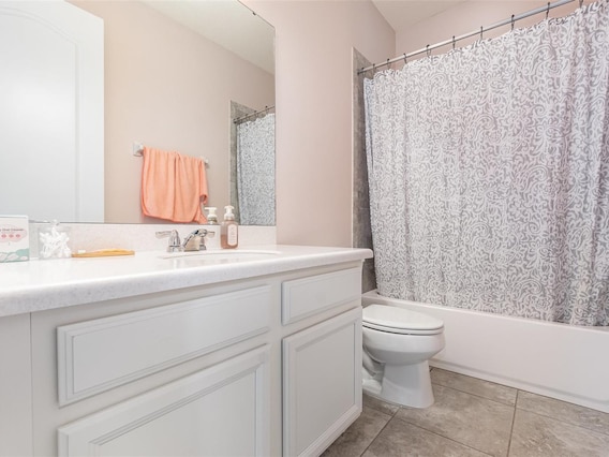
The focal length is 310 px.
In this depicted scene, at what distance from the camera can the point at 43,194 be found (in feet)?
2.93

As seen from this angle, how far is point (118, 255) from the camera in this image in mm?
978

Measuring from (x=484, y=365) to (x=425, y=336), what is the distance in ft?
2.26

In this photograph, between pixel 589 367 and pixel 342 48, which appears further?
pixel 342 48

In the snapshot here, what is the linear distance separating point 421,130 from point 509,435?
5.53 feet

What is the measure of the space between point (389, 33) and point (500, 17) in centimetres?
80

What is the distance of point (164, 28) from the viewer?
3.84ft

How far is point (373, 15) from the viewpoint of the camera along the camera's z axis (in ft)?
7.69

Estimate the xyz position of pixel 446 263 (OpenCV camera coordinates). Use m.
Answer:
(0.90, 0.22, 1.97)

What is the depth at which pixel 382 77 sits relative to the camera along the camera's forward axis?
2153 millimetres

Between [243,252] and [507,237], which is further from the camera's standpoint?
[507,237]

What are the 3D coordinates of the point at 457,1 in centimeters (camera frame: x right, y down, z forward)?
(114, -170, 232)

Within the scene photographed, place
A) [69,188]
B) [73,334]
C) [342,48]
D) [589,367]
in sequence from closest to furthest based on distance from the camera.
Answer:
[73,334], [69,188], [589,367], [342,48]

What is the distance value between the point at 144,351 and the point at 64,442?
6.6 inches

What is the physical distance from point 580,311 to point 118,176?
2.21 metres

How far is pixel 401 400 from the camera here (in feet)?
5.17

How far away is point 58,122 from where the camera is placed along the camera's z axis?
3.01 feet

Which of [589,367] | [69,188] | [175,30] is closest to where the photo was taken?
[69,188]

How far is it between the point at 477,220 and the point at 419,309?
2.18 feet

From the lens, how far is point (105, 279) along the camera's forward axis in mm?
530

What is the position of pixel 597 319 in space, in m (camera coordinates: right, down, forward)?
(1.49, 0.46, 1.58)

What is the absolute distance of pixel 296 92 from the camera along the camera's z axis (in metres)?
1.69

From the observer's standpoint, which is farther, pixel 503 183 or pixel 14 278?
pixel 503 183
